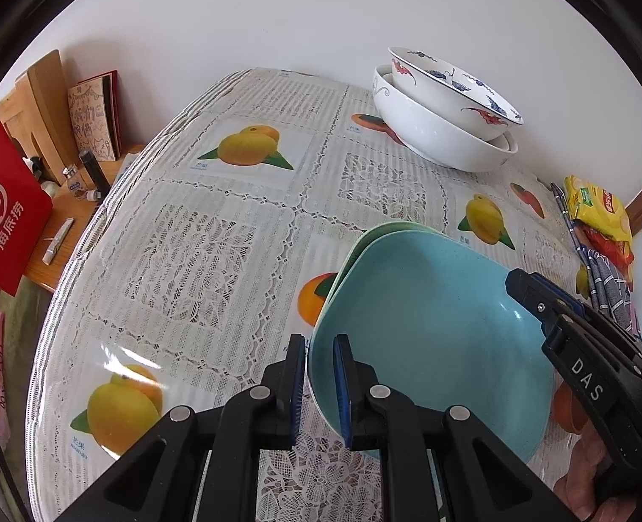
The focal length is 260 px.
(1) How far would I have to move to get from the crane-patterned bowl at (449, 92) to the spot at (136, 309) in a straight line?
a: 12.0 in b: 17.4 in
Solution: a
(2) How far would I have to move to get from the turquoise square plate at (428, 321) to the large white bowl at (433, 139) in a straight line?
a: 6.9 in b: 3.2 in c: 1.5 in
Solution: a
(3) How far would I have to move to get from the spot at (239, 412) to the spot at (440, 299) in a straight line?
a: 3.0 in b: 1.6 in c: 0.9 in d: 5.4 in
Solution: d
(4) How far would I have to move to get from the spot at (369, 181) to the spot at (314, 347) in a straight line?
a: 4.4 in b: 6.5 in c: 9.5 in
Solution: b
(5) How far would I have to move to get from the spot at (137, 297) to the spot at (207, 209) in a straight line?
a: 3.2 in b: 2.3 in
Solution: a
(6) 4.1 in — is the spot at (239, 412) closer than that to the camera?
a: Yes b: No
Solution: a
